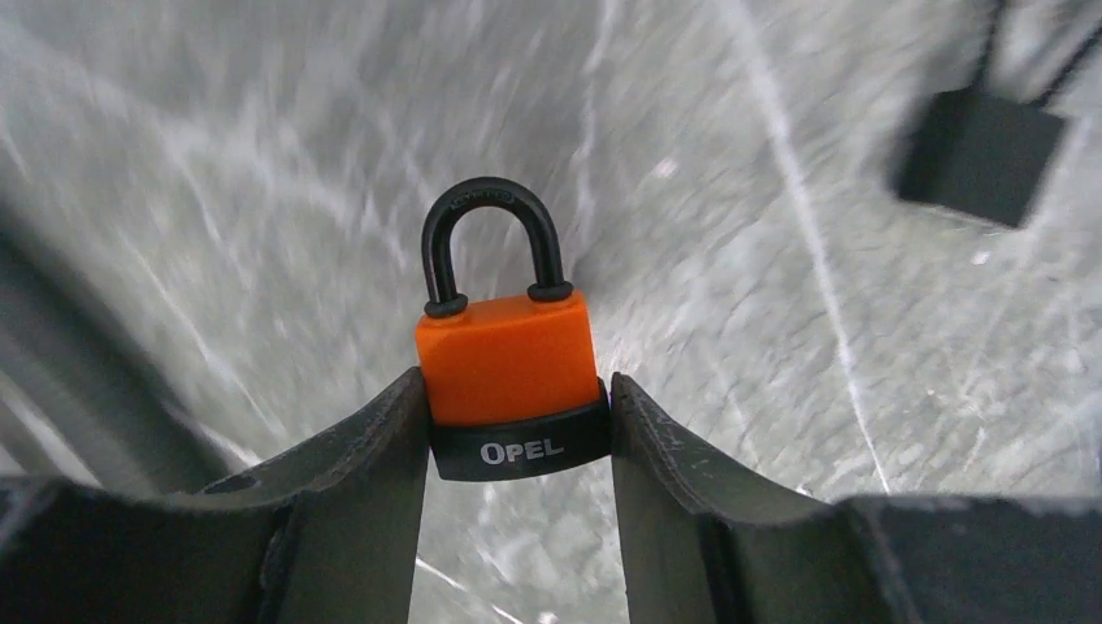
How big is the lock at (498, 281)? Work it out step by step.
Actual span ≈ 7.2 cm
Opposite edges: (482, 177), (528, 476)
Span in the image = √((528 - 482)² + (476 - 177)²) = 303 px
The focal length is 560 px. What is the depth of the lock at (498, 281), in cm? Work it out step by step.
Depth = focal length × actual span / span in the image = 560 × 7.2 / 303 = 13.3 cm
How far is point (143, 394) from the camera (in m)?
0.174
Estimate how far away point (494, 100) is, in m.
0.154
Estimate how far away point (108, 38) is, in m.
0.144
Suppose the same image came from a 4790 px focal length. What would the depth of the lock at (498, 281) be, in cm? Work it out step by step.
Depth = focal length × actual span / span in the image = 4790 × 7.2 / 303 = 113.8 cm
